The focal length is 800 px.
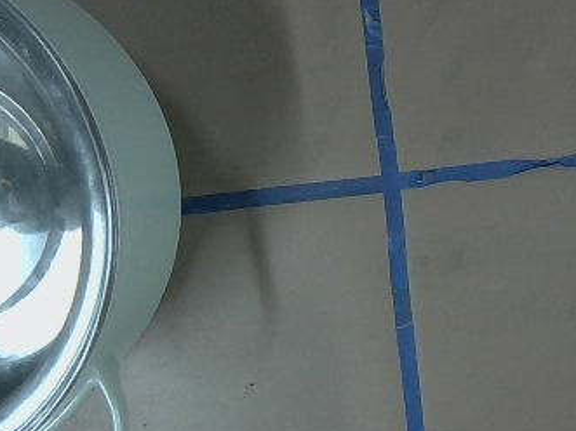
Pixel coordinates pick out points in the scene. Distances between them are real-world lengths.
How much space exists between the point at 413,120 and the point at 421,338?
0.13 meters

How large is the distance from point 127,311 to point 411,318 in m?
0.16

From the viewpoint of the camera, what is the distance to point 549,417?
0.46 meters

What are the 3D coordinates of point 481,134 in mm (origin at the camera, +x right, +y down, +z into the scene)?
(109, -46, 445)

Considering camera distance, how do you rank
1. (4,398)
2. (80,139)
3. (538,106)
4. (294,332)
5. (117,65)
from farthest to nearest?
(294,332)
(538,106)
(117,65)
(4,398)
(80,139)

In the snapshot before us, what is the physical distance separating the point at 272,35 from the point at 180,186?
0.10 m

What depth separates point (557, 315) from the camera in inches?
17.94

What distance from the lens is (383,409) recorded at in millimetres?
472

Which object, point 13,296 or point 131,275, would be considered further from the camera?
point 13,296

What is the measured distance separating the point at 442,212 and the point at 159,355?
0.604 ft

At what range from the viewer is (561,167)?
44.4 centimetres

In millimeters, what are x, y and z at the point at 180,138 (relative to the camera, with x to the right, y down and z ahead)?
(-60, -43, 459)

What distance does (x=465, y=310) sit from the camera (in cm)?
46.0

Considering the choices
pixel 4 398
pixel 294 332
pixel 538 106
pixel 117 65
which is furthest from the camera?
pixel 294 332

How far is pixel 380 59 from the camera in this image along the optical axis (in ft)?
1.46

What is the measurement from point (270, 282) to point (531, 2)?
215 mm

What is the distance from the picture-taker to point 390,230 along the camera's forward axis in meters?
0.46

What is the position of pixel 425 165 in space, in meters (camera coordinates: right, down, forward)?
(0.078, -0.028, 0.451)

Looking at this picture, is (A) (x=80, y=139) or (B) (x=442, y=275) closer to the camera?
(A) (x=80, y=139)

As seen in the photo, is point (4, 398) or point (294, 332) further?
point (294, 332)

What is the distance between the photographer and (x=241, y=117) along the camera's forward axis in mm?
455

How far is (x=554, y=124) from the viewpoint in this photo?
44.1cm

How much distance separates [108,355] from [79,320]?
0.04 meters
